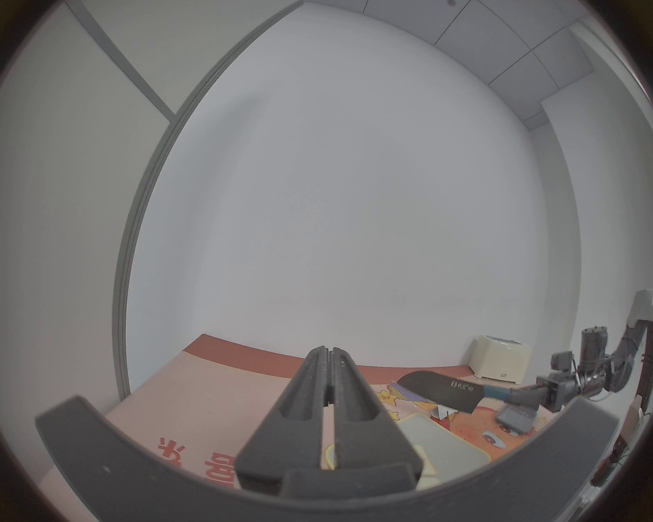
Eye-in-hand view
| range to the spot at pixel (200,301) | 45.5 cm |
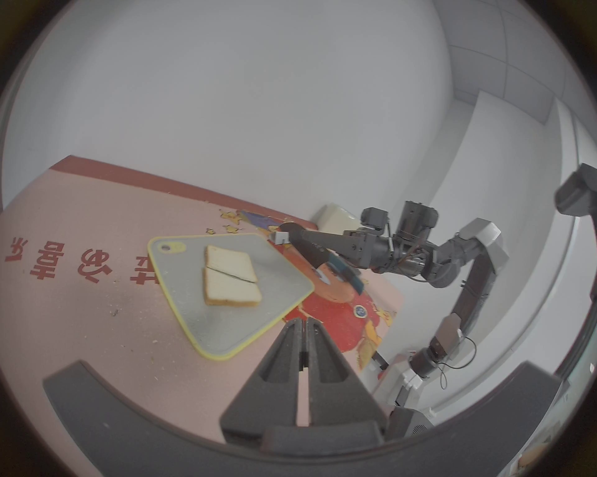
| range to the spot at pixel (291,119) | 48.2 cm |
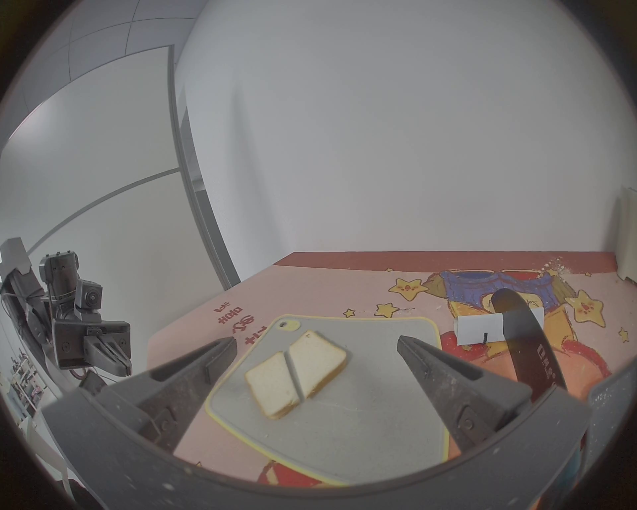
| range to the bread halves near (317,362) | 17.9 cm |
